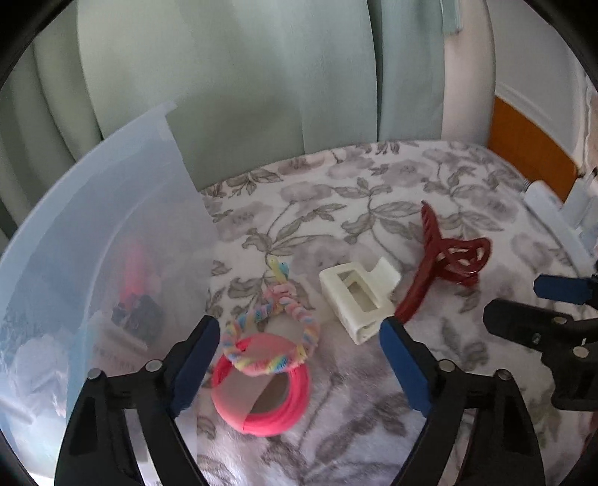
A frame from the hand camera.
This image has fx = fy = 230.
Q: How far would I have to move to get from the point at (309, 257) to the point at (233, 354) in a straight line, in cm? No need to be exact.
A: 11
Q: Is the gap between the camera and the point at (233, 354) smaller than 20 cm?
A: Yes.
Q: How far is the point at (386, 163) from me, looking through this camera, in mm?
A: 278
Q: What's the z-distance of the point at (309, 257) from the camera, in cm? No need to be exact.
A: 21
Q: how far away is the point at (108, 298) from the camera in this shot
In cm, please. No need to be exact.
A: 9
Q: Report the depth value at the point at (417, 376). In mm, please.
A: 67
